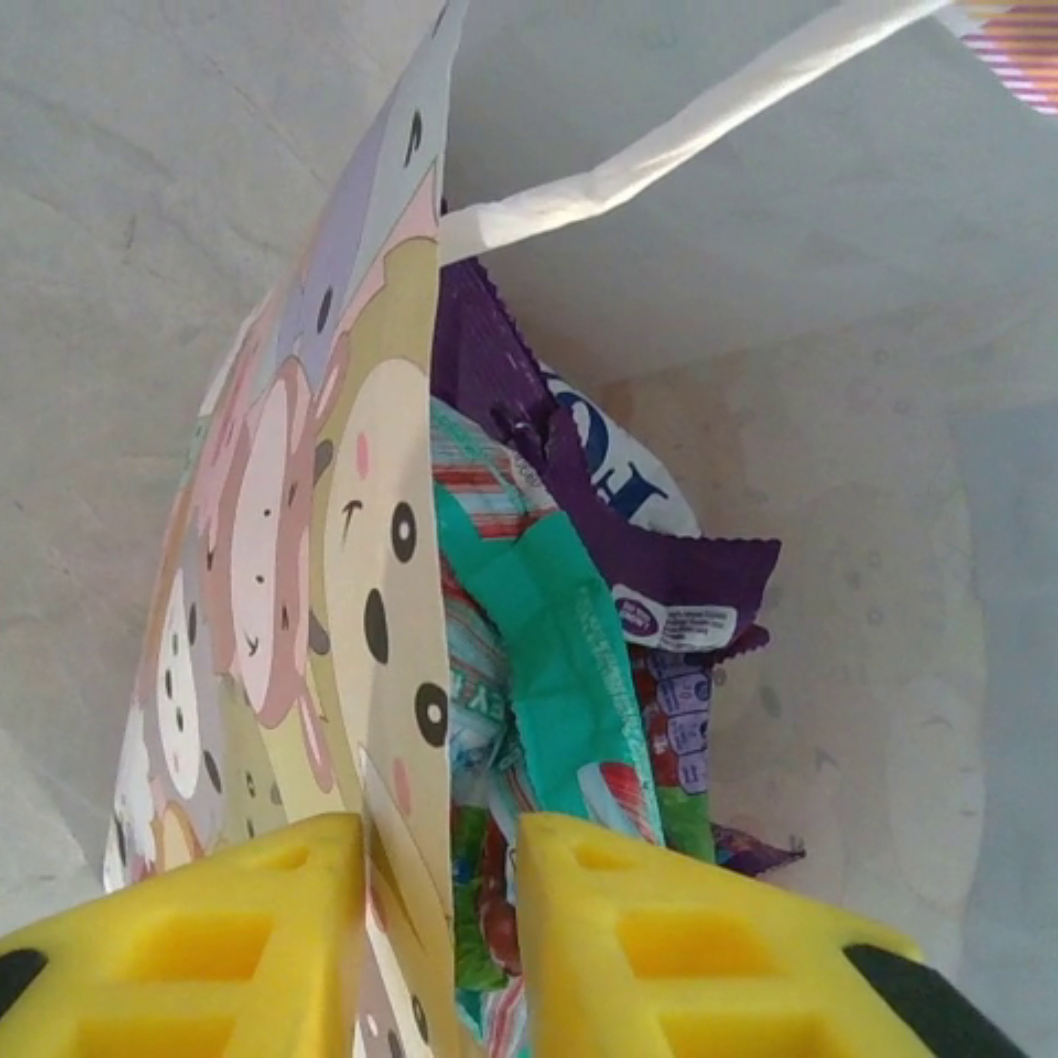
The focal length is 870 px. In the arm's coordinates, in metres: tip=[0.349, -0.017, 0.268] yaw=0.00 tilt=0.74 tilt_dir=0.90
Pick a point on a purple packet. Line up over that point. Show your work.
Purple packet: at (691, 594)
Spot straight below the gripper: (442, 859)
Error right in the image ≈ 0.094 m
Error up in the image ≈ 0.030 m
Image right, in the arm's axes = (cos(yaw), sin(yaw)) = (cos(0.00), sin(0.00)) = (1.000, 0.000)
Image up, in the arm's axes = (-sin(yaw), cos(yaw)) = (0.000, 1.000)
Move = error right × image right + error up × image up = 0.094 × (1.000, 0.000) + 0.030 × (0.000, 1.000) = (0.094, 0.030) m
Goal = tip + move = (0.349, -0.017) + (0.094, 0.030) = (0.443, 0.013) m
Length of the move = √(0.094² + 0.030²) = 0.099 m
Lined up before the move (within 0.02 m)? 0.099 ≥ 0.02, so no
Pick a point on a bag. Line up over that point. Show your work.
Bag: at (787, 318)
Spot straight below the gripper: (442, 859)
Error right in the image ≈ 0.130 m
Error up in the image ≈ 0.098 m
Image right, in the arm's axes = (cos(yaw), sin(yaw)) = (cos(0.00), sin(0.00)) = (1.000, 0.000)
Image up, in the arm's axes = (-sin(yaw), cos(yaw)) = (0.000, 1.000)
Move = error right × image right + error up × image up = 0.130 × (1.000, 0.000) + 0.098 × (0.000, 1.000) = (0.130, 0.098) m
Goal = tip + move = (0.349, -0.017) + (0.130, 0.098) = (0.479, 0.081) m
Length of the move = √(0.130² + 0.098²) = 0.163 m
Lined up before the move (within 0.02 m)? 0.163 ≥ 0.02, so no
